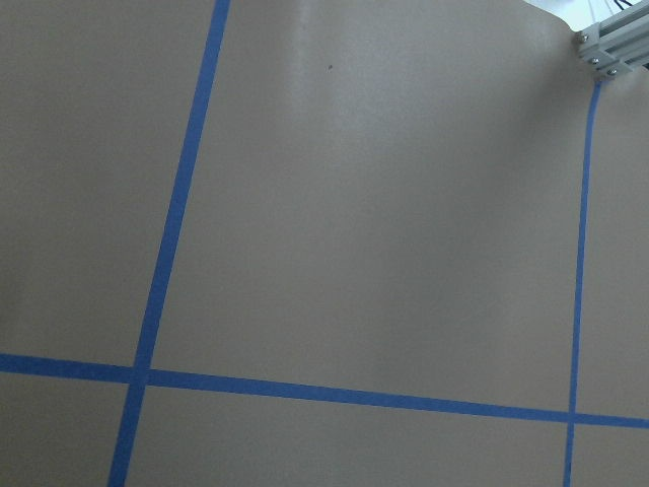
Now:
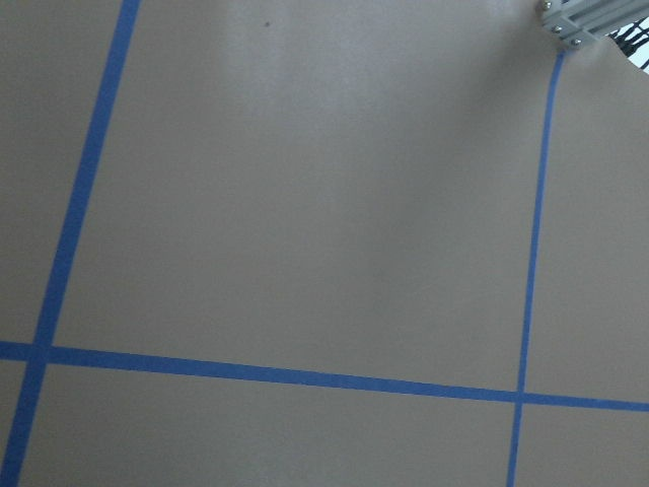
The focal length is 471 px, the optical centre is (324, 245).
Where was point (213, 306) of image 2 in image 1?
[289, 331]
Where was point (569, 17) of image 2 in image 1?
[606, 50]
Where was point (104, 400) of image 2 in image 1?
[195, 420]
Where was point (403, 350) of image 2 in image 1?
[461, 371]
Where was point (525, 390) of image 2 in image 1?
[577, 410]
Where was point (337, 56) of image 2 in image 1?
[393, 94]
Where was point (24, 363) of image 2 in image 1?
[126, 385]
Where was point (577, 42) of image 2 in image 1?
[613, 72]
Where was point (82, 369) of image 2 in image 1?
[175, 391]
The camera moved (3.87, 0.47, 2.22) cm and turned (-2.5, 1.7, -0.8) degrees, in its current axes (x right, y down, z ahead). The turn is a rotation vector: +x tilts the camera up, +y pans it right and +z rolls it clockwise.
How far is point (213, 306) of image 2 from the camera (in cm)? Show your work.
Match in image 1: (289, 331)
Lens distortion: small
Without the rotation = (289, 331) rotated by (2.5, -1.7, 0.8) degrees = (274, 310)
Parallax in x = 274 - 213 = 61 px
Pixels from centre = 274 - 324 = -50 px
Depth = (focal length * move right - pixels from centre * move ahead) / parallax = (471 * 3.87 - (-50) * 2.22) / 61 = (1822.77 - (-111)) / 61 = 1933.77 / 61 = 31.7 cm
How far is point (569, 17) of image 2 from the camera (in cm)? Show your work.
Match in image 1: (606, 50)
Lens distortion: small
Without the rotation = (606, 50) rotated by (2.5, -1.7, 0.8) degrees = (595, 33)
Parallax in x = 595 - 569 = 26 px
Pixels from centre = 595 - 324 = 271 px
Depth = (focal length * move right - pixels from centre * move ahead) / parallax = (471 * 3.87 - 271 * 2.22) / 26 = (1822.77 - 601.62) / 26 = 1221.15 / 26 = 47.0 cm
